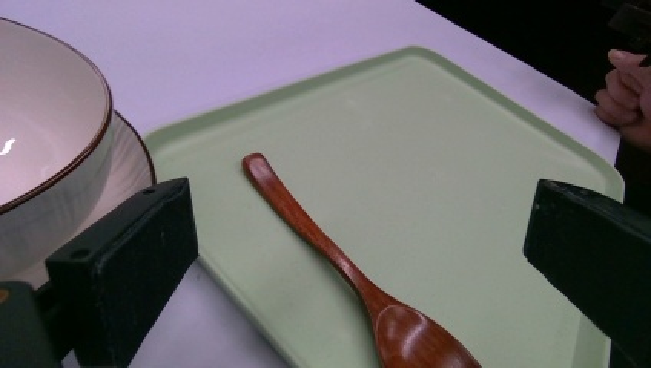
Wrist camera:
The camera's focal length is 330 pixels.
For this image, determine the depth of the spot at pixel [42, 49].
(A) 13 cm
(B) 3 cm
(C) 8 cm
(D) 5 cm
(A) 13 cm
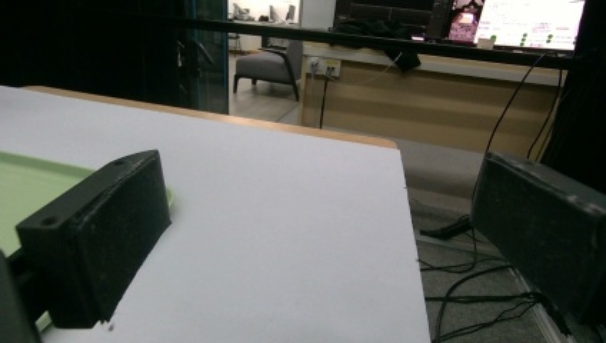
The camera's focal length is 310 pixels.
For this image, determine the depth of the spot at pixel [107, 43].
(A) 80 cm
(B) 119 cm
(B) 119 cm
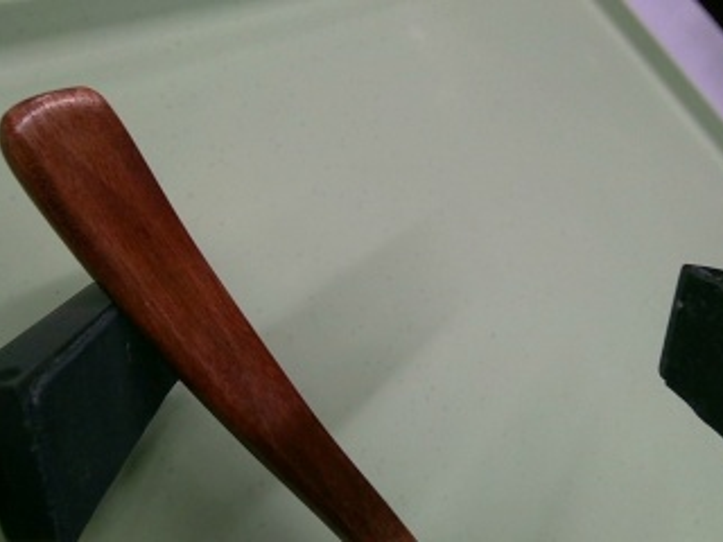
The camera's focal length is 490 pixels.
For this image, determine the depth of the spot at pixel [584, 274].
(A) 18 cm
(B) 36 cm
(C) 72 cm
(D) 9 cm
(A) 18 cm
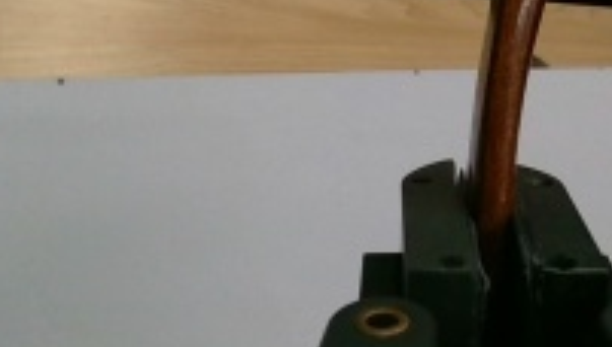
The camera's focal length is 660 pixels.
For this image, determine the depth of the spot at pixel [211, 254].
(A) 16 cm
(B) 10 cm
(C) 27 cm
(C) 27 cm
